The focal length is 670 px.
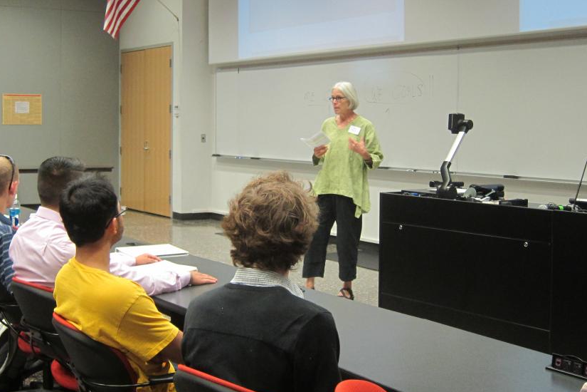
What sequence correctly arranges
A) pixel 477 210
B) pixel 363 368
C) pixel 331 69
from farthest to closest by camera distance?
pixel 331 69
pixel 477 210
pixel 363 368

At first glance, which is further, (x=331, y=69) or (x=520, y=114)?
(x=331, y=69)

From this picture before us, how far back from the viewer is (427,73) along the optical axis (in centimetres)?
597

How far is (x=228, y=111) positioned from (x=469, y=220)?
4.93 metres

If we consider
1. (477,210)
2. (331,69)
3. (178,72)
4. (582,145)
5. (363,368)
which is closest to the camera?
(363,368)

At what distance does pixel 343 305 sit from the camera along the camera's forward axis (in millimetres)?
2269

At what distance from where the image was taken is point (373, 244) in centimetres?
664

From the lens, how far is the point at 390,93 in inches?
248

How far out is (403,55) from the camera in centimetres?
615

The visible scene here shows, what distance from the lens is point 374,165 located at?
15.2ft

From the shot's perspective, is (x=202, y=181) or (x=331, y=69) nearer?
(x=331, y=69)

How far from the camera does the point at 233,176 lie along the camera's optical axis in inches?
335

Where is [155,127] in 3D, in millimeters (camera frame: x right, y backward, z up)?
(-1924, -9276, 946)

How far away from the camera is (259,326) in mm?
1421

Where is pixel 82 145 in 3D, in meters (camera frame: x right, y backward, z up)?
(-3.18, -9.95, 0.75)

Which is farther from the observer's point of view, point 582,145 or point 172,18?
point 172,18

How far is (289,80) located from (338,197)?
2984mm

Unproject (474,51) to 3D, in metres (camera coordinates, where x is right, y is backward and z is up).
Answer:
(1.49, -5.60, 1.19)

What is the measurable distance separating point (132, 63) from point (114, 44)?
0.62 meters

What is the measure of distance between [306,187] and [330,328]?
47cm

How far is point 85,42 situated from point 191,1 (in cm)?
229

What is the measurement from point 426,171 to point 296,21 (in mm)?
2249

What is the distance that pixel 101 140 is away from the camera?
10098 mm
